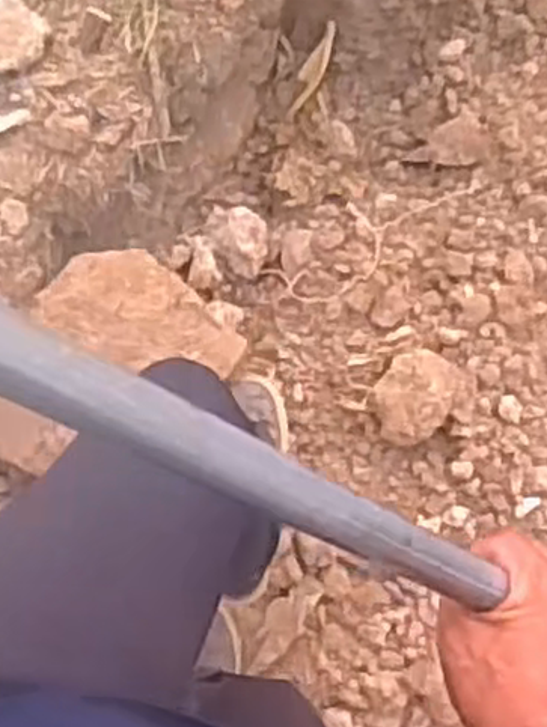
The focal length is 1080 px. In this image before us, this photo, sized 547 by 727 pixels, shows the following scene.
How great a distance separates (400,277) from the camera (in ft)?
4.429

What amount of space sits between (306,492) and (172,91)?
941 millimetres

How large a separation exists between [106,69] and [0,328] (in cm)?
101.9

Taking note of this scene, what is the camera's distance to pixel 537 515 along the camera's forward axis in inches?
50.93

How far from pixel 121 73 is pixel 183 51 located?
0.249ft

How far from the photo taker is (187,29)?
1.271m

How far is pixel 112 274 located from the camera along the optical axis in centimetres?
122.5

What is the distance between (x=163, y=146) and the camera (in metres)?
1.282

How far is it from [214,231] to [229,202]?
61 mm

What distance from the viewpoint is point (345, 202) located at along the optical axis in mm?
1388

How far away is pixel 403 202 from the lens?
139.5 centimetres

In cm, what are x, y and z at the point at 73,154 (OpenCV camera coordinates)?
(-23.2, -24.2, 123.5)

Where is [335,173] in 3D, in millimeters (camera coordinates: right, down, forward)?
(79, -246, 1413)

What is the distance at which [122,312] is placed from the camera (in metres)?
1.206

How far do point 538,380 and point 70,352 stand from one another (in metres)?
1.071

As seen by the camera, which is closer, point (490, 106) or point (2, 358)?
point (2, 358)

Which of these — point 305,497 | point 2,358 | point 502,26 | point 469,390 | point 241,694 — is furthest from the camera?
point 502,26

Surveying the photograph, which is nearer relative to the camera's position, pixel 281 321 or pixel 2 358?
pixel 2 358

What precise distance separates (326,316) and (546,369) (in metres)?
0.271

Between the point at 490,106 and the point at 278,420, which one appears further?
the point at 490,106

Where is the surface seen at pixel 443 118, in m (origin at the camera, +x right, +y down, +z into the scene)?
(0.217, -0.315, 1.407)

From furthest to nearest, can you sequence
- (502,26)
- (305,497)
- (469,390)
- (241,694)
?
(502,26) > (469,390) > (241,694) > (305,497)

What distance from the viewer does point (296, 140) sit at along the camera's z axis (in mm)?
1425
